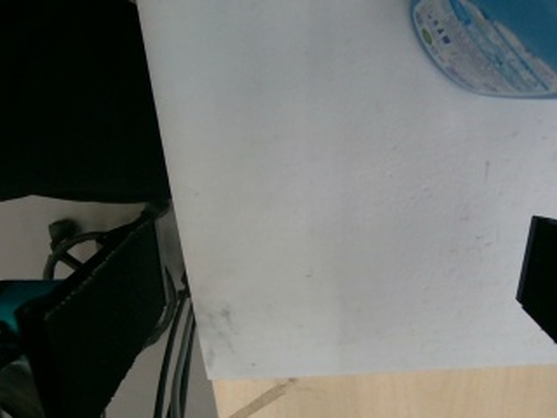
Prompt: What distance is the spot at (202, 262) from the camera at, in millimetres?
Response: Looks like 307 millimetres.

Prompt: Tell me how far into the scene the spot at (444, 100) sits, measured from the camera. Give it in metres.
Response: Somewhere near 0.26 metres.

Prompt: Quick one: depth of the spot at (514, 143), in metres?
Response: 0.26 metres or so.

